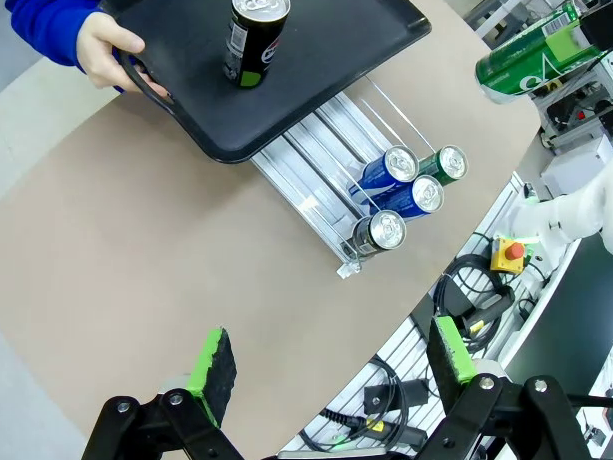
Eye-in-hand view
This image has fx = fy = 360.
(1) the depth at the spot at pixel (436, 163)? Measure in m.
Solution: About 0.490 meters
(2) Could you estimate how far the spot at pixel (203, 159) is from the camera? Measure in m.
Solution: About 0.539 meters
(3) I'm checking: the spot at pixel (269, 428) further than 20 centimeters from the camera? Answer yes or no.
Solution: Yes
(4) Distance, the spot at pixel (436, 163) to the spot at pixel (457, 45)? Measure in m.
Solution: About 0.467 meters
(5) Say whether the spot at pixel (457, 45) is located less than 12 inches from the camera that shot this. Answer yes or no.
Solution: No
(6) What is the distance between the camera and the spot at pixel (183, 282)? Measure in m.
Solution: About 0.502 meters
